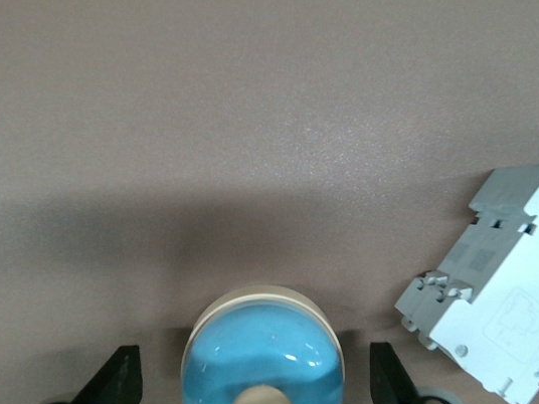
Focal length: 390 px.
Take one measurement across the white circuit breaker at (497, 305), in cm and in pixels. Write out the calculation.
Real size ≈ 8.4 cm
Endpoints: (497, 169), (497, 394)
Apparent size = 394 - 169 = 225 px
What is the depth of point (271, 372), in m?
0.124
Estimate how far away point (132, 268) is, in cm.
15.4
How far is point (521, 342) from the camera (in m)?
0.128
